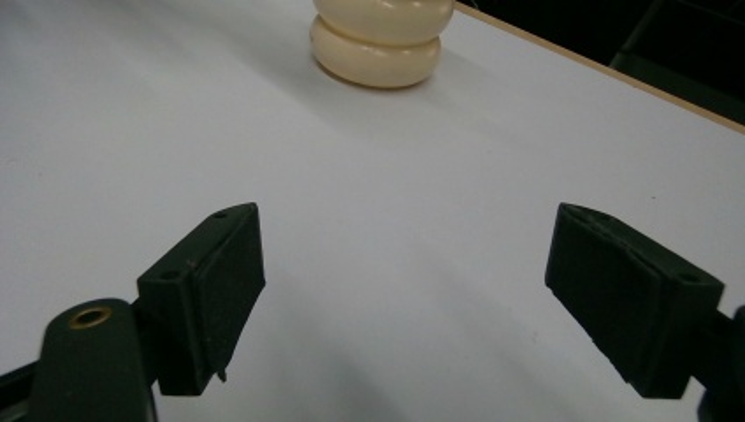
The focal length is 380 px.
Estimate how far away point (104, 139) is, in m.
0.205
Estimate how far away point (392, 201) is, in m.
0.203
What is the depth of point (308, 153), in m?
0.220
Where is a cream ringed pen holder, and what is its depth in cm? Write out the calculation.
Position in the image: (373, 36)
Edges: (311, 43), (440, 43)
Size in the image = 440 - 311 = 129 px
Real size ~ 9.4 cm
Distance from the camera = focal length * real size / size in the image = 380 * 9.4 / 129 = 27.7 cm
